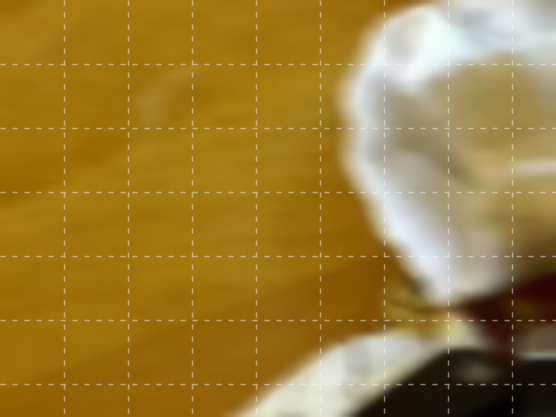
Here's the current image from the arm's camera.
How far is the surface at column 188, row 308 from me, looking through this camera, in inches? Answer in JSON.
{"answer_in": 10.4}
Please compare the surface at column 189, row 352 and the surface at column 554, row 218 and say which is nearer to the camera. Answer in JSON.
{"answer": "surface at column 554, row 218"}
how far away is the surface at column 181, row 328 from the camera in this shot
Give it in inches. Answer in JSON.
{"answer_in": 10.5}
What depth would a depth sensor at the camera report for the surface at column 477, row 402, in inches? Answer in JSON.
{"answer_in": 4.4}
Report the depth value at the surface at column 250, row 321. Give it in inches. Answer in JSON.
{"answer_in": 10.1}
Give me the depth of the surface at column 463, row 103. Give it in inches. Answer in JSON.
{"answer_in": 5.0}
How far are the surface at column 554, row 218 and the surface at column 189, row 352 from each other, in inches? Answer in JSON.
{"answer_in": 6.5}
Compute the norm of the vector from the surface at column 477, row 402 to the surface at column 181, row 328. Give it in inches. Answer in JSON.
{"answer_in": 6.5}
